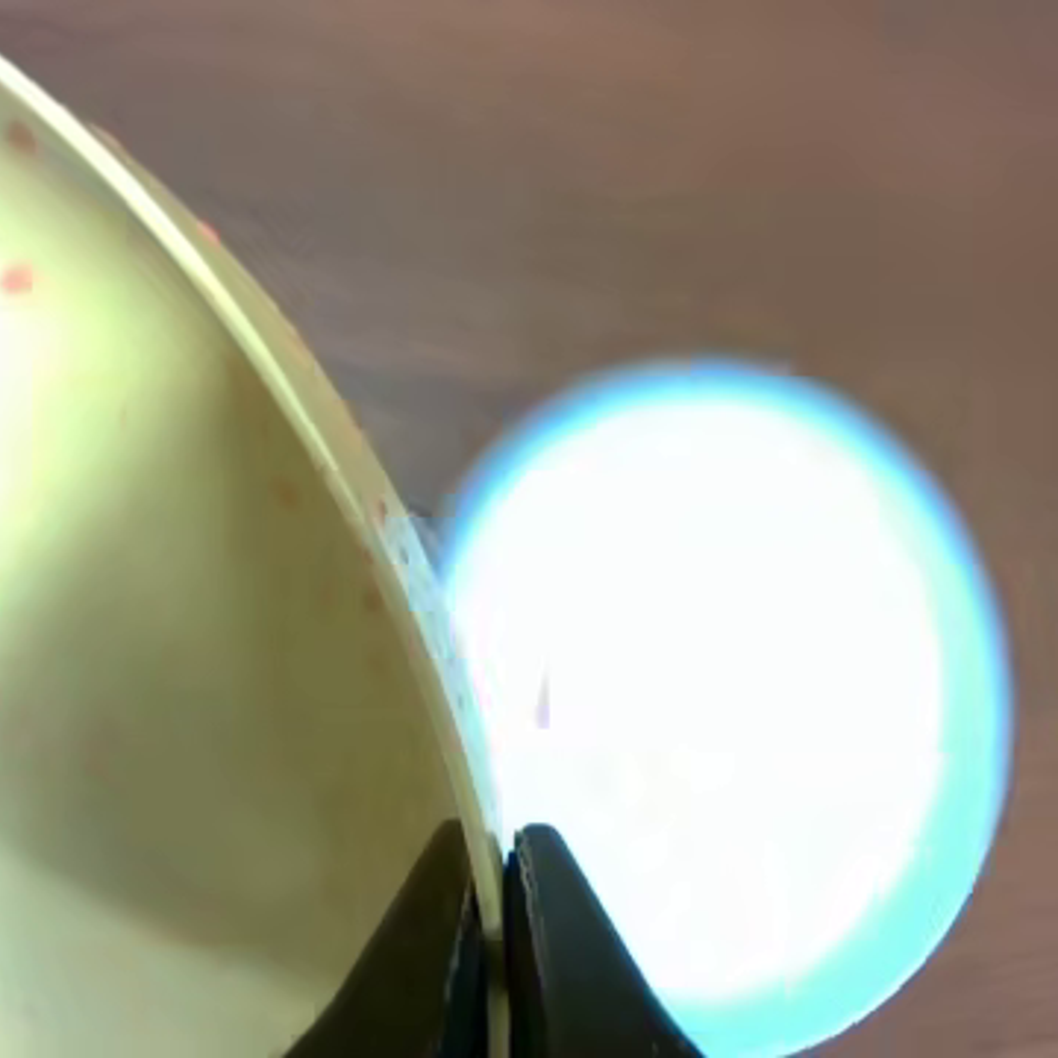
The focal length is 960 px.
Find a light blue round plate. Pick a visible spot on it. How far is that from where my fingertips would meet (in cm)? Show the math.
Where the fingertips would meet: pixel (492, 875), depth ~ 9.5 cm
Light blue round plate: pixel (742, 677), depth ~ 29.4 cm
Forward = object depth - fingertip depth = 29.4 - 9.5 = 19.9 cm
Right of the fingertips ~ 7.7 cm
Down from the fingertips ~ 1.2 cm
Total distance = sqrt(forward**2 + right**2 + down**2) = sqrt(19.9**2 + 7.7**2 + 1.2**2) = 21.4 cm
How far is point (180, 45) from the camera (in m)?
0.279
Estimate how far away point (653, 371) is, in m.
0.312
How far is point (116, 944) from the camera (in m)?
0.123
